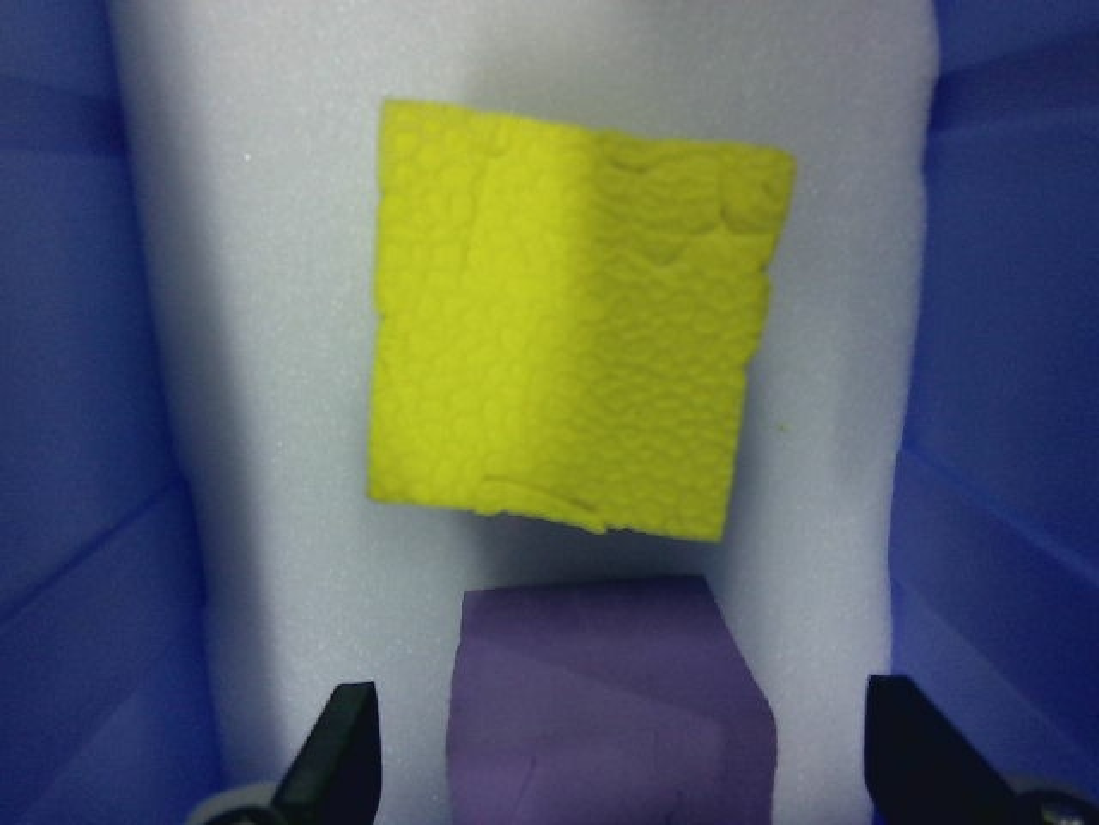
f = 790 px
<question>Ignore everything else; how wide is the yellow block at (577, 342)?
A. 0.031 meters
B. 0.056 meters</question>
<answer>B.</answer>
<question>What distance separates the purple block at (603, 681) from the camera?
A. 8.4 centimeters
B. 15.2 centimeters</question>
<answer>B.</answer>
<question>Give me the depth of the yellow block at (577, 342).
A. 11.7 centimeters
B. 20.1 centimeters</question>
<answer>A.</answer>
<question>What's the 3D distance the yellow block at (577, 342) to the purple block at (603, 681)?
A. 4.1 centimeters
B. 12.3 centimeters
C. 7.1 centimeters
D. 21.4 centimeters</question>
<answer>C.</answer>
